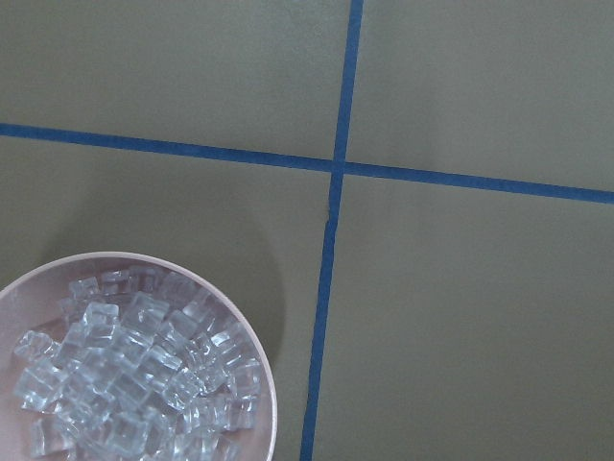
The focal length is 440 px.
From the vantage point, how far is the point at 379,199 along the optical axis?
36.9 centimetres

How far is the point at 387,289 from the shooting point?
1.215ft

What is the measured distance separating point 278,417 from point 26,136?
1.013 feet

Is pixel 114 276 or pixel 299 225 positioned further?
pixel 299 225

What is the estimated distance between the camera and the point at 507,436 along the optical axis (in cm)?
37.5

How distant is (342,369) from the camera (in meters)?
0.370

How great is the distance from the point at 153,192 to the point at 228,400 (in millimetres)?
174

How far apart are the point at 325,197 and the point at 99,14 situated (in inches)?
9.31

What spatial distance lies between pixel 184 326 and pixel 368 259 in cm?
15.5

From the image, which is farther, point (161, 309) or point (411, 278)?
point (411, 278)

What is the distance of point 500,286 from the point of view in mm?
373

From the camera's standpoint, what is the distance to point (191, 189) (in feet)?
1.194

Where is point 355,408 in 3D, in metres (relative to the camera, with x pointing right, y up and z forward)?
(0.040, -0.150, 0.371)

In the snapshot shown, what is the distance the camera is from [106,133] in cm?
36.1

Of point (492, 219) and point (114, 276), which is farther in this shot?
point (492, 219)

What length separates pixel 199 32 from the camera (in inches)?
14.26

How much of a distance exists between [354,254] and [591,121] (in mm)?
229

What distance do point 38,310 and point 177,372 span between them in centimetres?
10.5

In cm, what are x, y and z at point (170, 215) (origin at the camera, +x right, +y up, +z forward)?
(-11.3, 1.1, 36.4)

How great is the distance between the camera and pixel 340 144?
1.204ft

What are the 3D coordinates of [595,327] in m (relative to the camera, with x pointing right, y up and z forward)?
(0.244, -0.083, 0.376)
